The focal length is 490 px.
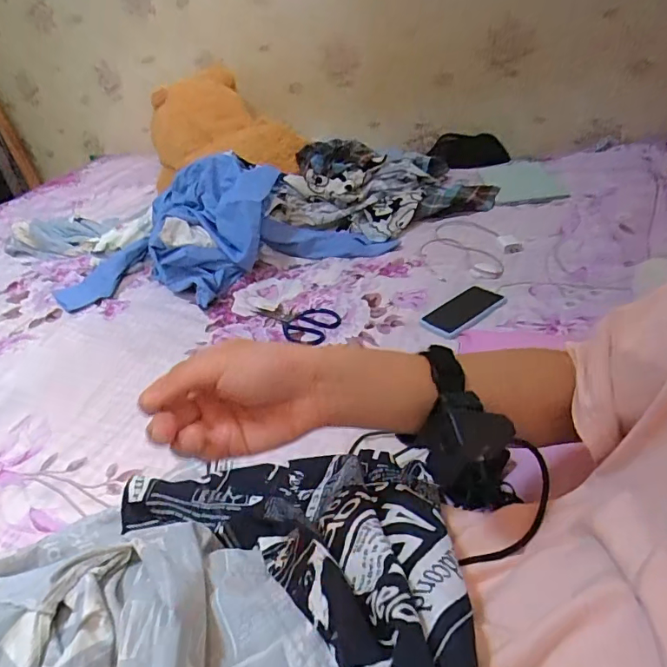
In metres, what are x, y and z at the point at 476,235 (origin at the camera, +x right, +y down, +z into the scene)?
(0.335, -0.229, 1.139)

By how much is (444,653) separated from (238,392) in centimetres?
18.1

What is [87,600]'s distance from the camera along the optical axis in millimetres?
369

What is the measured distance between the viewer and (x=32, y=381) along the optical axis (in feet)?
2.901

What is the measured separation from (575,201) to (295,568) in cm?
115.4

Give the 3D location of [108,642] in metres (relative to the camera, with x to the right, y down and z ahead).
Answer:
(-0.167, 0.230, 0.362)

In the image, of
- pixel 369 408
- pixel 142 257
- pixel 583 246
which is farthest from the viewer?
pixel 142 257

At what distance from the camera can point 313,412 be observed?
33.1 cm

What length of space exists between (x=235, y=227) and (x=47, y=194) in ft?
3.447

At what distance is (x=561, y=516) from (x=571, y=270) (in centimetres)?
70.4

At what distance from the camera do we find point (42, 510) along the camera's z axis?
0.637m

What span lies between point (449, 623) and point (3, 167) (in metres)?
2.646

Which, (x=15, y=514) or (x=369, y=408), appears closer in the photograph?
(x=369, y=408)

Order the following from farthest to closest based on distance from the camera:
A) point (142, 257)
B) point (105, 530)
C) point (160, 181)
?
1. point (160, 181)
2. point (142, 257)
3. point (105, 530)

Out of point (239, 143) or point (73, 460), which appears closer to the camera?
point (73, 460)

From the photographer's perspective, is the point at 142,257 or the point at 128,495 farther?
the point at 142,257

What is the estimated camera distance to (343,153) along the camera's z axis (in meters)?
1.294

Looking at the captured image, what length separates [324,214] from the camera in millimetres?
1255

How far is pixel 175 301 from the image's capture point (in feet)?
3.440

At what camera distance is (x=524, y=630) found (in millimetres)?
268

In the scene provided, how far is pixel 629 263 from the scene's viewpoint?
0.955 m

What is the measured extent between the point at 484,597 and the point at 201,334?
75.3 centimetres

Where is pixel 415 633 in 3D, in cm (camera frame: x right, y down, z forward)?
(3.7, 13.5, 21.9)
